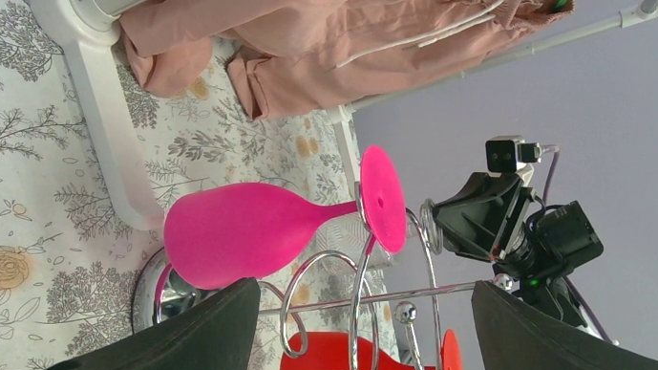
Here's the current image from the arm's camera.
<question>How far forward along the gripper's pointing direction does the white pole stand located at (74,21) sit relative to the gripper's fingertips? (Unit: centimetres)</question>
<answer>25.4 cm</answer>
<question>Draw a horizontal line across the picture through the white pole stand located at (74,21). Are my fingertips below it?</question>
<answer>yes</answer>
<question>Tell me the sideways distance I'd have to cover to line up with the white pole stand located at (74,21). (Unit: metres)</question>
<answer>0.235 m left</answer>
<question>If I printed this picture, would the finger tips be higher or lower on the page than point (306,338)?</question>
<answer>higher</answer>
